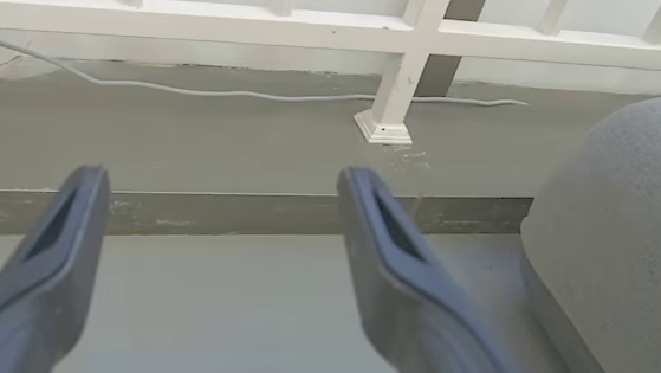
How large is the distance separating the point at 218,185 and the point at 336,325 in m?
0.231

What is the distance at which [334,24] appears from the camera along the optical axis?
78.5 centimetres

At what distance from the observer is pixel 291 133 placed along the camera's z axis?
2.945ft

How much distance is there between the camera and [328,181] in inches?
32.45

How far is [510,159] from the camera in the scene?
992mm

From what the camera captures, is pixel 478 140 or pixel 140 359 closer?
pixel 140 359

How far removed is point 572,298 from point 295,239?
337 mm

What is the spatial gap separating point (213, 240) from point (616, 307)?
45.7 centimetres

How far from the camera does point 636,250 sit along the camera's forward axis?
615mm

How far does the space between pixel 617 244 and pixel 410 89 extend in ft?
1.224

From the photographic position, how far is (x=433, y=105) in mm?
1073

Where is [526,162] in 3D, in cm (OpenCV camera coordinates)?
(30.5, -4.0, 99.9)

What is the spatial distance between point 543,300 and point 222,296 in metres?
0.377

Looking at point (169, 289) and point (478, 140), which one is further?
point (478, 140)

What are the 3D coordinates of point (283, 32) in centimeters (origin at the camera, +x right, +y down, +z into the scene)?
(-6.2, -20.7, 76.7)

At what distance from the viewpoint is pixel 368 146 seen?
923 millimetres

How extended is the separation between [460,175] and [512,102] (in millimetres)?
312

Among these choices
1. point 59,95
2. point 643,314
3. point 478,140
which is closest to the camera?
point 643,314

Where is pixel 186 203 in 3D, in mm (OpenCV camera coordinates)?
(-186, 22, 736)

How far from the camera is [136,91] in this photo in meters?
0.879

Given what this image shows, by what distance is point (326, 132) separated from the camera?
3.042 ft

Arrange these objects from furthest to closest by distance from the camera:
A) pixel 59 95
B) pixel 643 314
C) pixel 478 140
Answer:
1. pixel 478 140
2. pixel 59 95
3. pixel 643 314
